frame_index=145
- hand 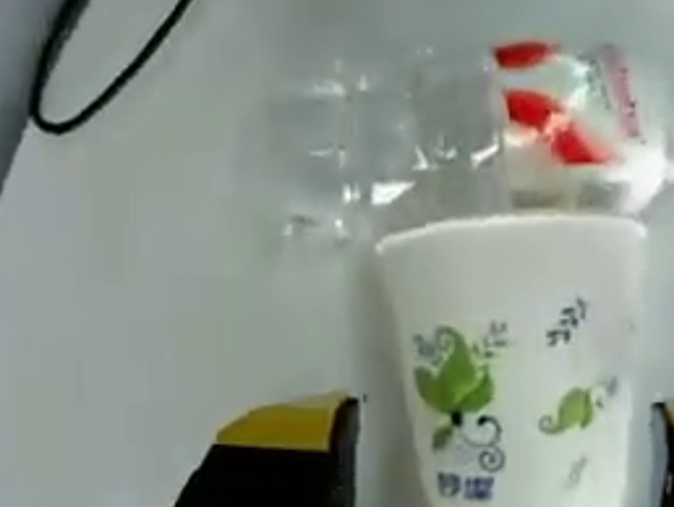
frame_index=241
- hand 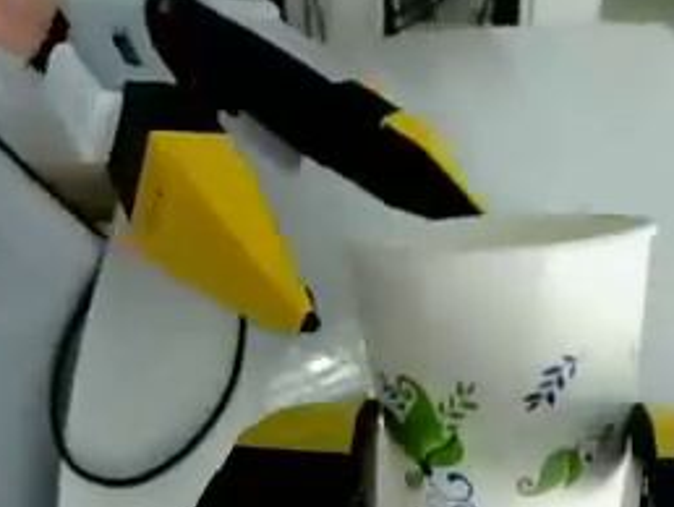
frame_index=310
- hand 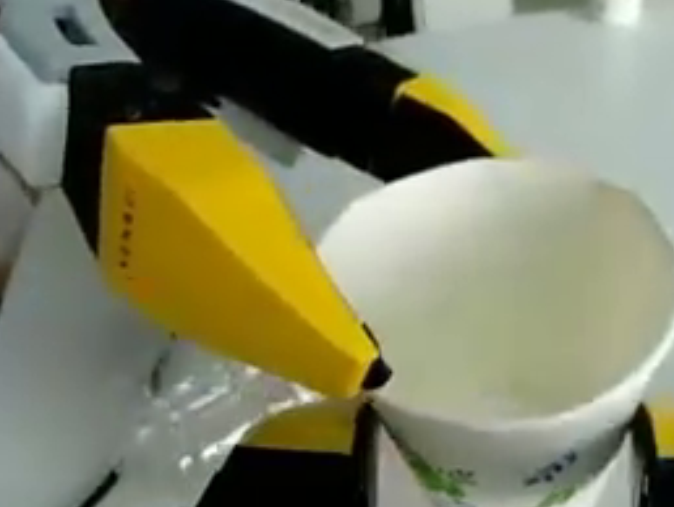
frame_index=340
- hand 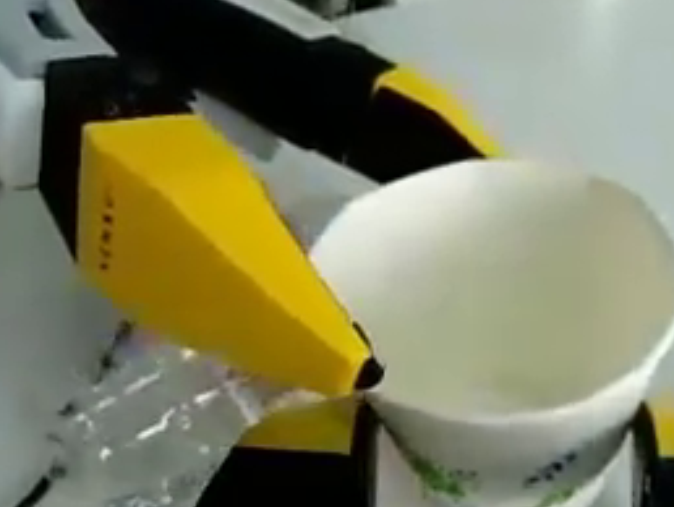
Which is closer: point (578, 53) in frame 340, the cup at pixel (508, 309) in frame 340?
The nearer one is the cup at pixel (508, 309) in frame 340.
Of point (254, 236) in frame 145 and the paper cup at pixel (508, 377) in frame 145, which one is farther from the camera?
point (254, 236) in frame 145
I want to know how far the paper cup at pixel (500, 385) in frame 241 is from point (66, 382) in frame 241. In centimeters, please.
About 25.8 centimetres.
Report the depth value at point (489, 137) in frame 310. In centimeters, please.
13.6 centimetres.
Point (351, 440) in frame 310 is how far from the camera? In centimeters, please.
Depth: 9.8 centimetres.
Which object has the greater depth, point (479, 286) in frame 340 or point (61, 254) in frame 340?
I think point (61, 254) in frame 340.
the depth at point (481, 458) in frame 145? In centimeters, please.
Estimated at 11.8 centimetres.
